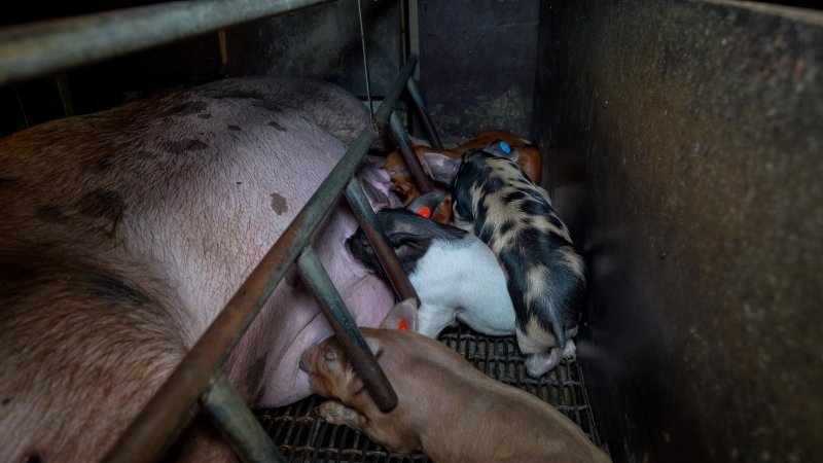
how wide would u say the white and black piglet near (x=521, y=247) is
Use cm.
I'd say 11.6 cm.
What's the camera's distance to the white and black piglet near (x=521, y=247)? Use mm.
Roughly 976 mm.
